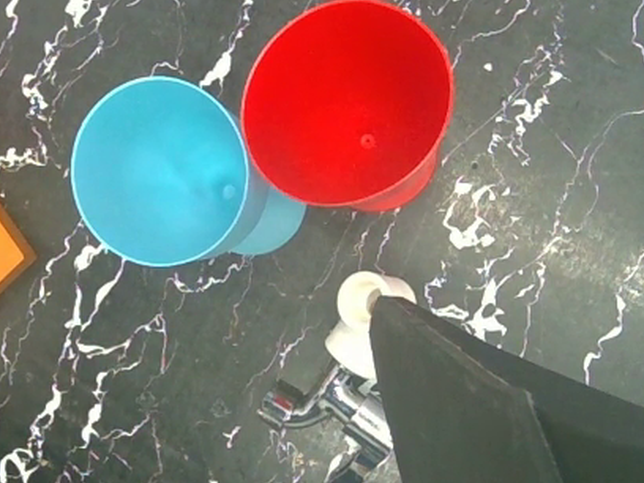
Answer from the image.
Question: In terms of distance from the camera, by what margin does the point at column 597, row 84 exceed the point at column 400, row 35 in centimeters? Reply in plain English.
Answer: Estimated 13.3 cm.

Question: In terms of distance from the camera, by what margin does the point at column 535, row 153 exceed the point at column 283, row 56 in centimeters? Reply in plain English.
Answer: Estimated 13.5 cm.

Question: So how far away from us is the point at column 318, row 469 in this picture in centimeters? Reply in plain English.
Answer: Close to 44.5 cm.

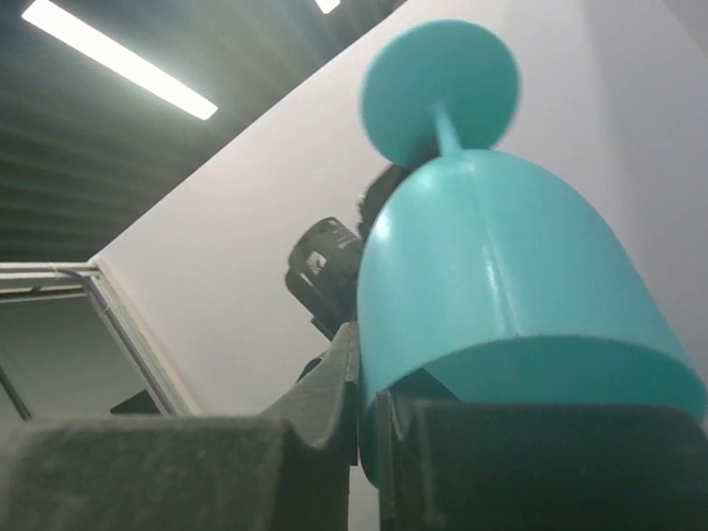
Question: In terms of distance from the camera, by what margin does the point at column 607, row 87 exceed the point at column 420, row 60 in centimeters? Reply in plain English.
Answer: Estimated 52.2 cm.

Question: So how far away from us is the point at column 260, row 172 in this picture in centimeters? Reply in plain English.
Answer: Close to 87.2 cm.

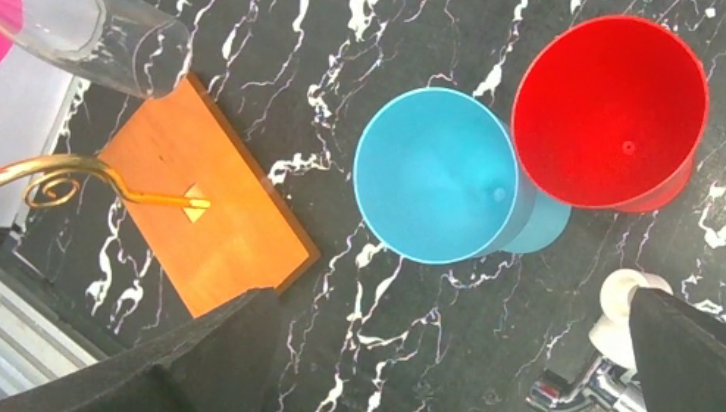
Question: In terms of distance from the camera, by what margin does the point at column 293, row 214 exceed the point at column 488, row 96 in centimeters? Reply in plain English.
Answer: Estimated 6.9 cm.

Question: So how far away from us is the point at column 429, row 164 in this picture in centimeters? Reply in plain English.
Answer: Close to 36.4 cm.

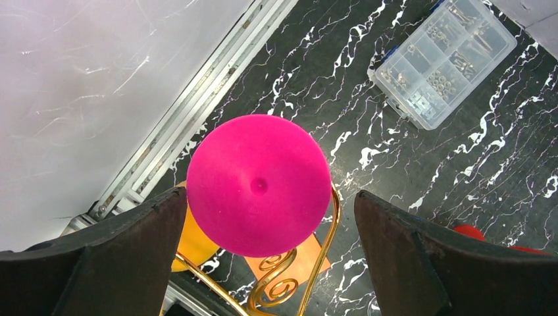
Question: In terms of distance from the camera, by what margin does the point at column 398, row 150 exceed the point at column 381, row 277 in centimeters? Reply in plain English.
Answer: Estimated 38.4 cm.

Question: So how far away from us is the point at column 151, row 70 in this picture in centimeters? Reply in plain English.
Answer: Close to 36.6 cm.

